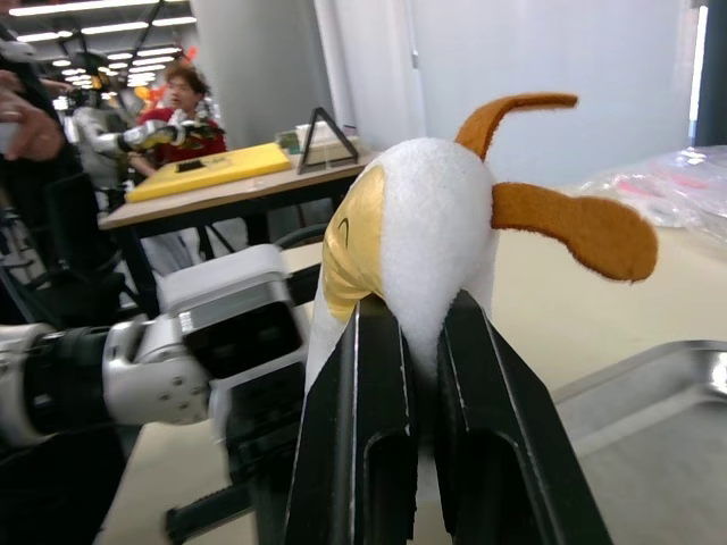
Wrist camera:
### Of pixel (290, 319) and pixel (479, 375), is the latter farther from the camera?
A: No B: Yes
A

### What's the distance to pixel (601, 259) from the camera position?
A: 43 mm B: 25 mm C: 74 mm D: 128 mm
C

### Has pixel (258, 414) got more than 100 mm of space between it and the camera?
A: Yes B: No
A

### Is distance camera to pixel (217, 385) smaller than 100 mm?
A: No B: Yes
A

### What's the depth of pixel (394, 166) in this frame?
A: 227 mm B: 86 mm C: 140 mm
B

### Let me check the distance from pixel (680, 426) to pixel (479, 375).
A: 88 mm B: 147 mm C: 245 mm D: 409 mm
C

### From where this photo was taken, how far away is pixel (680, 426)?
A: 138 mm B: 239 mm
B

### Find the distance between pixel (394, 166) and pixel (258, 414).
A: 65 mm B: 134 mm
B

